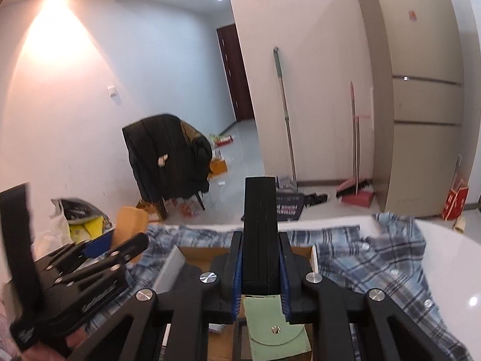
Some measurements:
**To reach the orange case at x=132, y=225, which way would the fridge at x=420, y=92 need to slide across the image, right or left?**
left

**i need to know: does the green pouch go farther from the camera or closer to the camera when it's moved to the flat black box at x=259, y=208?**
closer

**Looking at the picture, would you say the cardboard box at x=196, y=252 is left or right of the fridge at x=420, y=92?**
left

